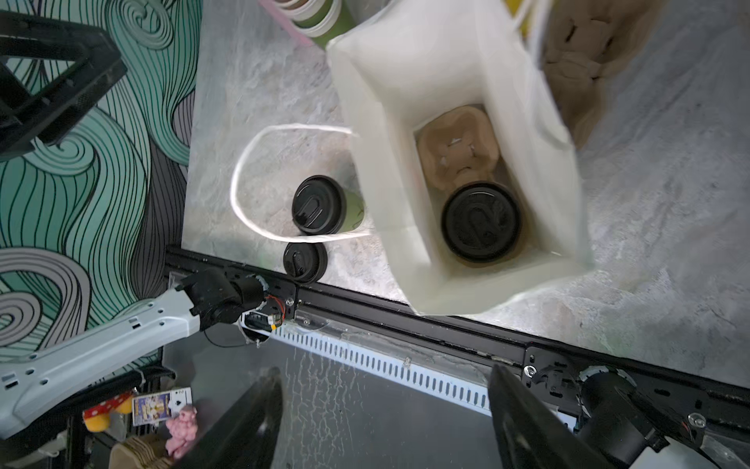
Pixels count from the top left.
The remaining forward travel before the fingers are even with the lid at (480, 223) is 8.6 inches.
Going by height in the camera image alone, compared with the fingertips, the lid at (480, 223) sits higher.
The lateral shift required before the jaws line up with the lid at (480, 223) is 4.4 inches to the right.
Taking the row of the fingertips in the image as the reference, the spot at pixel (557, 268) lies above it.
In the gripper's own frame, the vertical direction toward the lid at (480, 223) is down.
